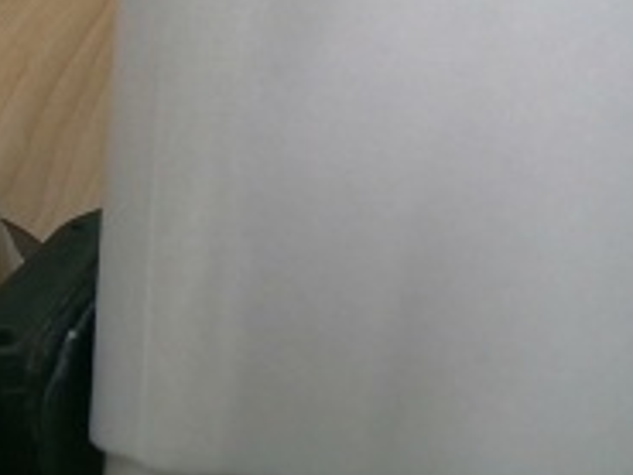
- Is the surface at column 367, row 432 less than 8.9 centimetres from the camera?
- Yes.
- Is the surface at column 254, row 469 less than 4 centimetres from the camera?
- No.
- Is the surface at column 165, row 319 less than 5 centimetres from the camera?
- No.
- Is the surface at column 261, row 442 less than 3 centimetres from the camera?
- No.
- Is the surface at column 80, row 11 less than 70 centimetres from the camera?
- Yes.
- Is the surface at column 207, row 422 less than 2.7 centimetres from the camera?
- No.
